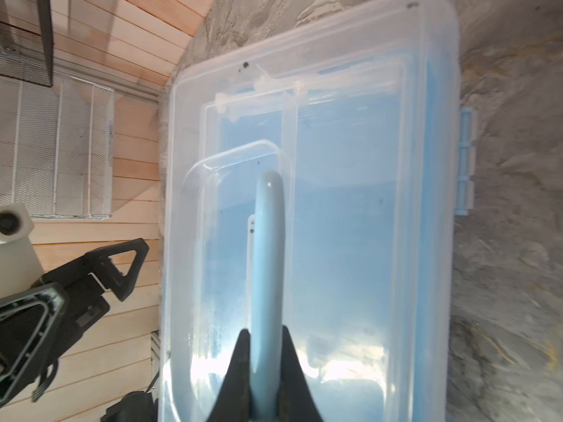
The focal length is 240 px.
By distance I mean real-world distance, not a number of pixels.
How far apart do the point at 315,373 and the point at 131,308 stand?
75.8cm

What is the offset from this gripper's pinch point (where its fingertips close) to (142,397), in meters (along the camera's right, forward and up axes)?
(-0.247, 0.320, -0.275)

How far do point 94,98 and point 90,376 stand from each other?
0.716m

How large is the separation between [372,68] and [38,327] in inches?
10.03

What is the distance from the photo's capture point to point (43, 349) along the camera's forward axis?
0.151m

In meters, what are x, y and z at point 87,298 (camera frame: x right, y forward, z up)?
(-0.211, 0.235, -0.089)

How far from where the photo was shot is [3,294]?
18.6 cm

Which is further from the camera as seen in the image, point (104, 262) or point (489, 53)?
point (104, 262)

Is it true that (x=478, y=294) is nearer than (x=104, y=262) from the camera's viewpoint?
Yes

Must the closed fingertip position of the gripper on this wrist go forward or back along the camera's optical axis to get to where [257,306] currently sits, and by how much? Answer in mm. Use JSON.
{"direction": "back", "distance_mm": 35}

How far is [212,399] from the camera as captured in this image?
0.674 ft

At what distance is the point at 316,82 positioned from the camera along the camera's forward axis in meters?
0.118

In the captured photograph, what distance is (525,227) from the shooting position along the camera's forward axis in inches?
6.05

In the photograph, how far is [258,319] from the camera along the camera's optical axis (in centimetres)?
6.3

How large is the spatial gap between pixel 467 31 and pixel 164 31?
622 millimetres

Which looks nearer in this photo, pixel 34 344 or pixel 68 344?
pixel 34 344

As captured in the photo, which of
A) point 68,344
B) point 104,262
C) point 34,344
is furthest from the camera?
point 104,262

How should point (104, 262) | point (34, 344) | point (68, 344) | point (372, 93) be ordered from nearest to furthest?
1. point (372, 93)
2. point (34, 344)
3. point (68, 344)
4. point (104, 262)

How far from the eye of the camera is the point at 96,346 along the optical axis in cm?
62.2

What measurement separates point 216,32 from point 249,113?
16.50 inches

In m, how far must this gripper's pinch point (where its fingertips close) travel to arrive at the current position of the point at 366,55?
0.132

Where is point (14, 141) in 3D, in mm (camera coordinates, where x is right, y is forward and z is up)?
(-618, 477, 152)

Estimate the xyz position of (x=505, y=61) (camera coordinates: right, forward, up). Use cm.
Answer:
(13.6, 16.0, 8.7)

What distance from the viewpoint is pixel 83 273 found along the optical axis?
0.241 metres

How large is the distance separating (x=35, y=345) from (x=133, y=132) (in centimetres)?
73.7

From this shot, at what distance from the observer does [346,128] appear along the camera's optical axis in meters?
0.117

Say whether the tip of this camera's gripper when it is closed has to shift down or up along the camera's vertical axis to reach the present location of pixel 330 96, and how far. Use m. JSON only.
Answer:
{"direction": "up", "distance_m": 0.101}
